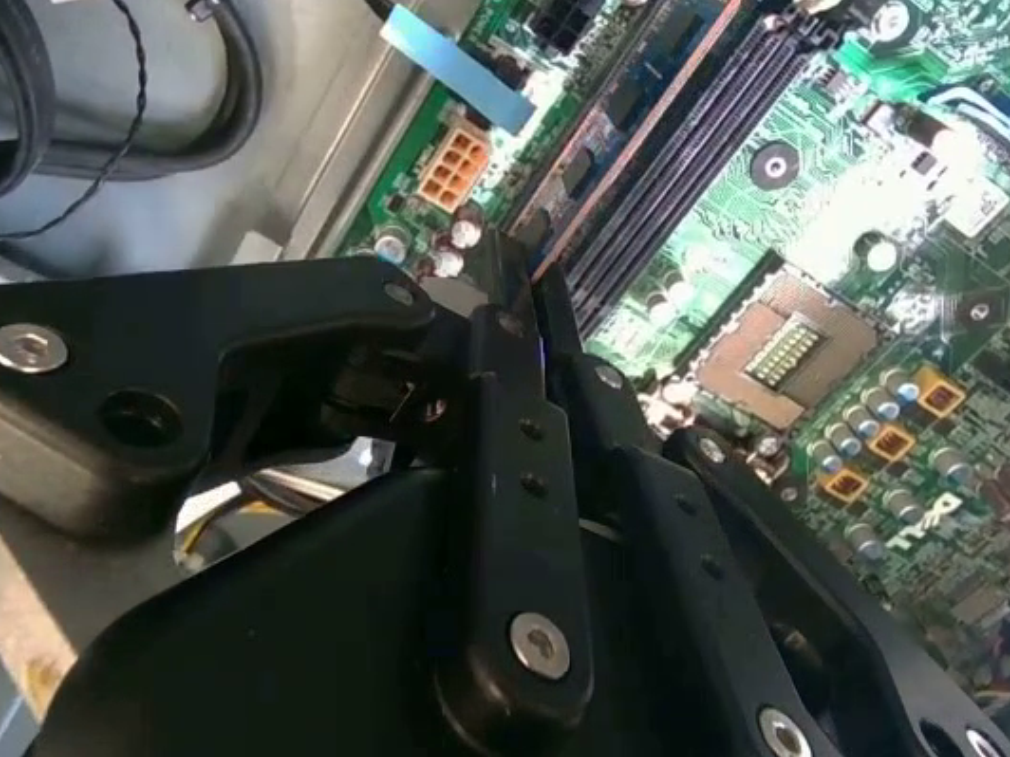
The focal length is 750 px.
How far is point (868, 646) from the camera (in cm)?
8.5
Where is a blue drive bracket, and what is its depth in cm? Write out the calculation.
Pixel: (435, 52)
Endpoints: (390, 19), (526, 123)
Size in the image = sqrt((526 - 390)^2 + (123 - 19)^2) = 171 px
Actual size ≈ 3.5 cm
Depth = focal length * actual size / size in the image = 750 * 3.5 / 171 = 15.4 cm
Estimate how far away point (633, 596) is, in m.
0.081
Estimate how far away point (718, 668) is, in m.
0.067
